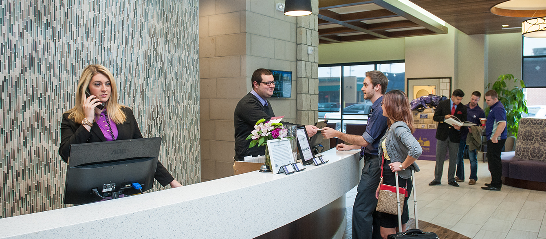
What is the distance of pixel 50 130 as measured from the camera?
121 inches

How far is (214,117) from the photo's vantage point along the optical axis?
5.38m

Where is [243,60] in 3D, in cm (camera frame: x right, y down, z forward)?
(-36, -71, 503)

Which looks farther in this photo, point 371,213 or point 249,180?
point 371,213

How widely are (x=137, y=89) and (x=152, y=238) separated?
2.32 m

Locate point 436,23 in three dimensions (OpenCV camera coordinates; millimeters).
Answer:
(3983, -2336, 10137)

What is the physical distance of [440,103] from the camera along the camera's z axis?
6942 mm

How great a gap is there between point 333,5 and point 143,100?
492 centimetres

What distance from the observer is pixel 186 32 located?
424 cm

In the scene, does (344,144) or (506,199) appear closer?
(344,144)

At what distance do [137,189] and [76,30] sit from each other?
1868 mm

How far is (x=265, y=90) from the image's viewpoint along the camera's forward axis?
138 inches

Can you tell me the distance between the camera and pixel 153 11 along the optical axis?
385cm

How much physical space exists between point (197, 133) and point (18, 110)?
6.07ft

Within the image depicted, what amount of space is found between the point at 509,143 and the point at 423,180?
3430 millimetres

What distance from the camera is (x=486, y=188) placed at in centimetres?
680

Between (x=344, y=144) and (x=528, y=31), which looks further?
(x=528, y=31)

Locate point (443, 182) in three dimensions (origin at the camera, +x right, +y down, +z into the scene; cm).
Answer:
(307, 114, 743)

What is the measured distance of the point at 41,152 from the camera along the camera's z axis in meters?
3.02

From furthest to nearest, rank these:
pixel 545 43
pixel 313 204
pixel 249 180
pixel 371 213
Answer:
pixel 545 43
pixel 371 213
pixel 313 204
pixel 249 180

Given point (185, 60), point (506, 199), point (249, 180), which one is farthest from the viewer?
point (506, 199)

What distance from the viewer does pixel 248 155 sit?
133 inches

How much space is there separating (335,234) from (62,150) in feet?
8.37
